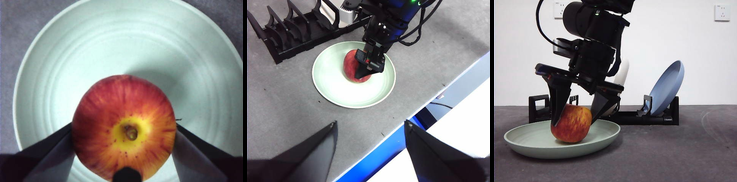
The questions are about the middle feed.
the plate at column 342, row 95 depth - 40.0 centimeters
the apple at column 351, row 66 to the plate at column 342, row 95 dist - 7.2 centimeters
spatial distance the spot at column 303, row 76 to the spot at column 397, row 32 - 24.9 centimeters
